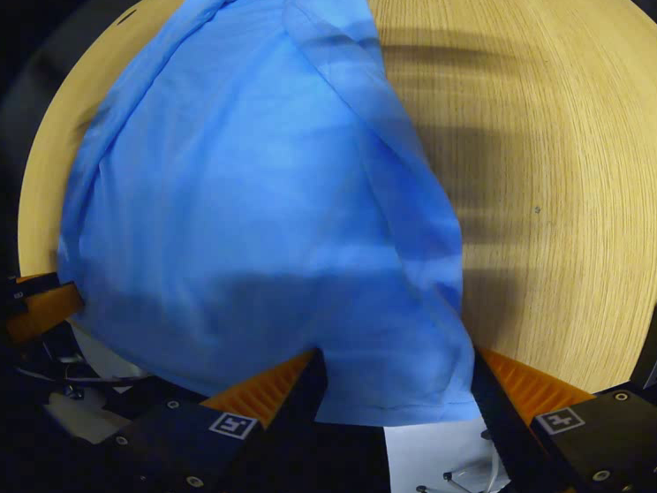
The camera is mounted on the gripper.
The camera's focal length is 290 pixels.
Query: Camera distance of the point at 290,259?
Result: I'd say 13.2 centimeters.
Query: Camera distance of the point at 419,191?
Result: I'd say 11.8 centimeters.
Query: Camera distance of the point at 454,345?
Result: I'd say 11.6 centimeters.
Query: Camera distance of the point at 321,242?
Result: I'd say 12.9 centimeters.
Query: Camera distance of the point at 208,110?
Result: I'd say 14.1 centimeters.
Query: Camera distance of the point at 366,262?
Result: I'd say 12.6 centimeters.
